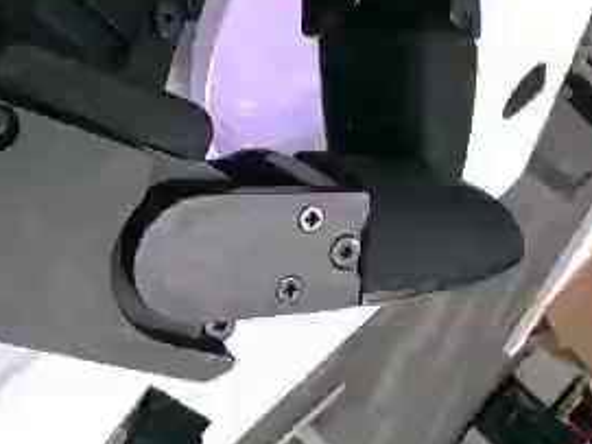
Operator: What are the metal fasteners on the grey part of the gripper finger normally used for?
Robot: They are screws, which are used to hold parts together.
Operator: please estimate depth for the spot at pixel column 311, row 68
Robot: ~40.6 cm
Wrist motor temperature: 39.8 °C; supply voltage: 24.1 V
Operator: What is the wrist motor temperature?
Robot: 39.8 °C
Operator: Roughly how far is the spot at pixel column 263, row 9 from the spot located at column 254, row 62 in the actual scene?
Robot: ~2.8 cm
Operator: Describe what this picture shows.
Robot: A close-up of a grey and black robot gripper over a white surface, with something light purple behind it and a grey-brown floor below.
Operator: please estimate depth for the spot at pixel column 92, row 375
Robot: ~45.9 cm
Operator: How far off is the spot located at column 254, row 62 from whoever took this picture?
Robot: ~36.6 cm
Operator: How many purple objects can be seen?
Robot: There is one purple object.
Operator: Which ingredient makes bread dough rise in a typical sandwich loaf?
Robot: Yeast
